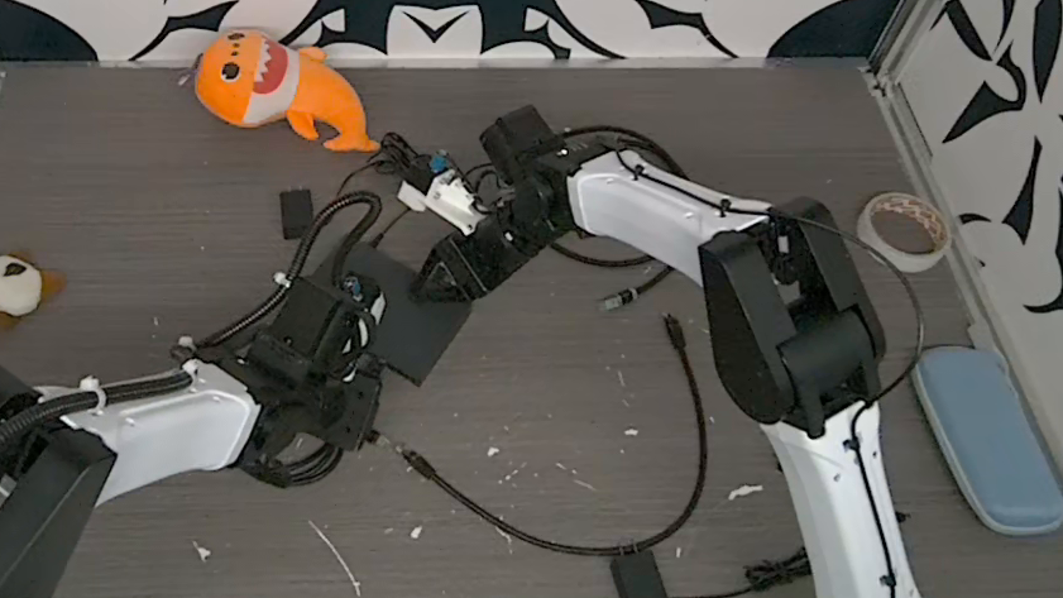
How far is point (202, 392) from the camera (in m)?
0.62
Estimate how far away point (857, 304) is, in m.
0.63
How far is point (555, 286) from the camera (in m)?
1.03
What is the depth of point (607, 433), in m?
0.93
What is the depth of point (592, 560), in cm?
84.7
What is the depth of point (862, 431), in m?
0.63
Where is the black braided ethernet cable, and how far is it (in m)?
(430, 475), 0.897 m
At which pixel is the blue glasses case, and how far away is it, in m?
(985, 427), 0.904 m
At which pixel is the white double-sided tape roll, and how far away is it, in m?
(908, 233), 1.078 m
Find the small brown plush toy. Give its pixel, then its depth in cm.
(5, 285), 99.2 cm
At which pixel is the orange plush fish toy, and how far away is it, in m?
(249, 79), 1.109 m
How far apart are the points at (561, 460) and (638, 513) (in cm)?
8.2
